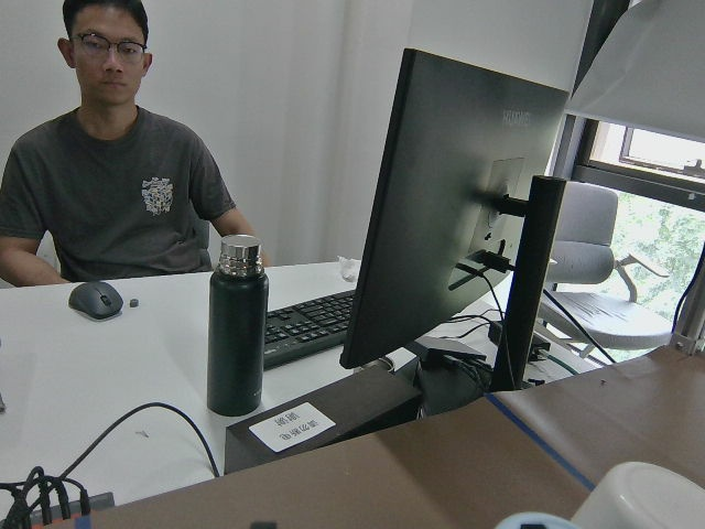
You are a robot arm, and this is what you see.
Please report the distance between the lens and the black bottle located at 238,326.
606 mm

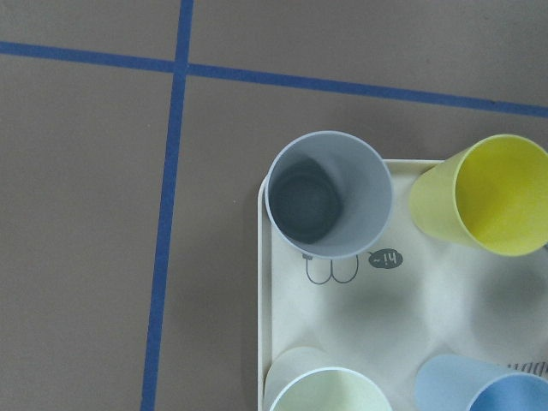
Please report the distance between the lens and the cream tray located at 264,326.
299 mm

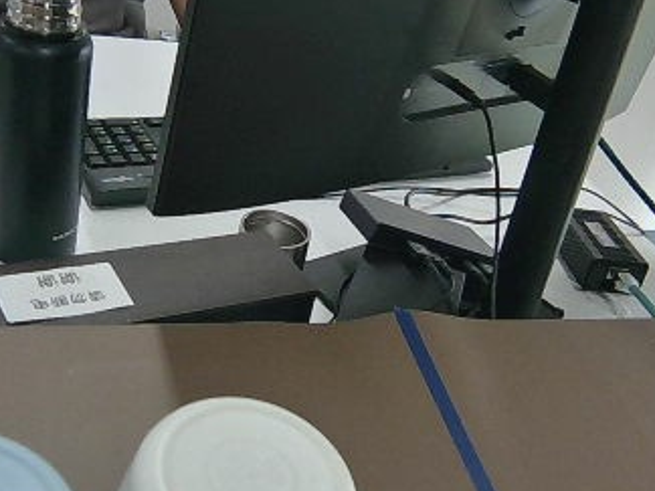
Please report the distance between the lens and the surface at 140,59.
1090 mm

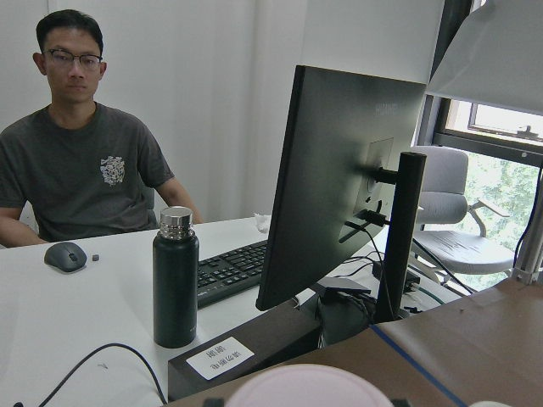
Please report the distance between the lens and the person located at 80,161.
1242 mm

